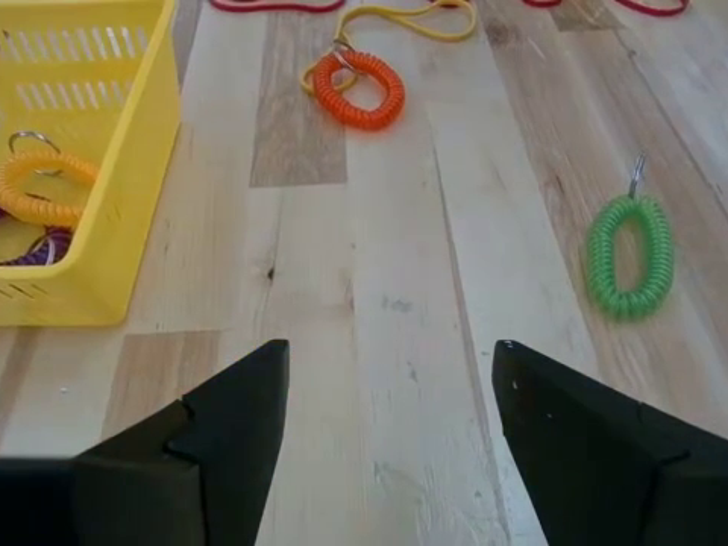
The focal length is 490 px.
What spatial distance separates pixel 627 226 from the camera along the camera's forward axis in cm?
21.6

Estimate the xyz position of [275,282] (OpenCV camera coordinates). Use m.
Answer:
(-0.036, 0.004, 0.200)

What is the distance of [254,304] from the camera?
0.195 meters

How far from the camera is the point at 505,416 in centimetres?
9.9

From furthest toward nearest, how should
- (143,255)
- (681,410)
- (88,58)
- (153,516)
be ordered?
(88,58) > (143,255) > (681,410) > (153,516)

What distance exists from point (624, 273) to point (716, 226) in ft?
0.170

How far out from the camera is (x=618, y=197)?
22.5cm

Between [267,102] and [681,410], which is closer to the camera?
[681,410]

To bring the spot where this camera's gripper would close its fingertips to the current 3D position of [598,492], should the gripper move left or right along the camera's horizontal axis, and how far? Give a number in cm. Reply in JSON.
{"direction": "right", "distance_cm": 2.7}

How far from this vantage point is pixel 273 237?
213 mm

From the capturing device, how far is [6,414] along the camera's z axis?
17.0 centimetres

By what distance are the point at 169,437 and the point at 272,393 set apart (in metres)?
0.028

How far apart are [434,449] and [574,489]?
9.2 cm

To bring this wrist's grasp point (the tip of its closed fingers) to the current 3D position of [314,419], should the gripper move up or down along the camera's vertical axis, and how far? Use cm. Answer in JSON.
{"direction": "down", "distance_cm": 3.2}

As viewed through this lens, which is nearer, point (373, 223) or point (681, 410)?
point (681, 410)

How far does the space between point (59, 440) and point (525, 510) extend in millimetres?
157

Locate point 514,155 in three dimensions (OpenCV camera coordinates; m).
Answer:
(0.073, -0.057, 0.240)

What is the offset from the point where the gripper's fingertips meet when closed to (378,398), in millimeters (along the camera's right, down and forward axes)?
(-1, 25, 64)

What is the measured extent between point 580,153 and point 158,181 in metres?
0.199

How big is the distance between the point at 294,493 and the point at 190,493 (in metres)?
0.110

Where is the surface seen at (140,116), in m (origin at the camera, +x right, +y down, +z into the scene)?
(-0.084, -0.059, 0.181)

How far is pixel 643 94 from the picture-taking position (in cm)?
26.4

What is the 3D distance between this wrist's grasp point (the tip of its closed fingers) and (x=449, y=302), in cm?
9.0

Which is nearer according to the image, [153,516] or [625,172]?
[153,516]

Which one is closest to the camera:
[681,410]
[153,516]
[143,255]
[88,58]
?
[153,516]

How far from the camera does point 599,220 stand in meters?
0.216

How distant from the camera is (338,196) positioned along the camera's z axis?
22.6cm
